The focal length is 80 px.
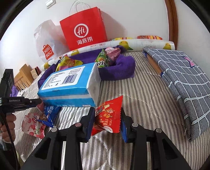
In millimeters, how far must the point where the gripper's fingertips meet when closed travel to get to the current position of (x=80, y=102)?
58

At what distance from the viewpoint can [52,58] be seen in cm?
41.2

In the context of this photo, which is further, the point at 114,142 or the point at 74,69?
the point at 74,69

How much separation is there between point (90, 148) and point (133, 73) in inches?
7.67

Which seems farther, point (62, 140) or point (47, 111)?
point (47, 111)

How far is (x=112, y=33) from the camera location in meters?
0.427

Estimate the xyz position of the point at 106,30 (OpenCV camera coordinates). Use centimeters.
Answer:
(-0.1, -37.4, 41.4)

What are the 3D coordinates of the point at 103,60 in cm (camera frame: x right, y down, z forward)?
(-1.0, -8.3, 22.2)

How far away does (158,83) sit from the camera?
174mm

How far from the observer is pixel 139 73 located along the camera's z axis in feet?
0.705

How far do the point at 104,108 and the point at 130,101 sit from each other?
69mm

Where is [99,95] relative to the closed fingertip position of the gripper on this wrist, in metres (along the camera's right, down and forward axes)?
(-0.018, -0.021, 0.053)

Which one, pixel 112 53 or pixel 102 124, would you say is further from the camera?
pixel 112 53

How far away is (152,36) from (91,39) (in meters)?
0.370

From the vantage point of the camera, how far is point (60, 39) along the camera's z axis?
0.381 m

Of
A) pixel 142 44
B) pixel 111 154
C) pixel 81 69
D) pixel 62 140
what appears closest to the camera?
pixel 62 140

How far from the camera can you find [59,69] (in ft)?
0.837

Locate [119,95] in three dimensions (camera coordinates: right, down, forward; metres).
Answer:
(0.027, 0.014, 0.171)

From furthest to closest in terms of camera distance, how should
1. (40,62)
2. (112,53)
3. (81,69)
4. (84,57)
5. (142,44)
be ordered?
(40,62) → (84,57) → (142,44) → (112,53) → (81,69)

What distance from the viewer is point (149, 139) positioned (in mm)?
60

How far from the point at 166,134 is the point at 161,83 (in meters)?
0.127

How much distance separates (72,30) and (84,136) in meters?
0.483

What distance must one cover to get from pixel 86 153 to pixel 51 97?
5.40 inches

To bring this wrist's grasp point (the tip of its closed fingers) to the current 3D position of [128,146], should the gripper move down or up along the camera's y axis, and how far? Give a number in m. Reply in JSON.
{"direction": "down", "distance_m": 0.049}

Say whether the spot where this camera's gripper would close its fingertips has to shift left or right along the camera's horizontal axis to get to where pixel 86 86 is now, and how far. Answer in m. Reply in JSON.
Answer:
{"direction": "left", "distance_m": 0.032}

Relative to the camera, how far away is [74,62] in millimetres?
281

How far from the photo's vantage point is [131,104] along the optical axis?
15.0 cm
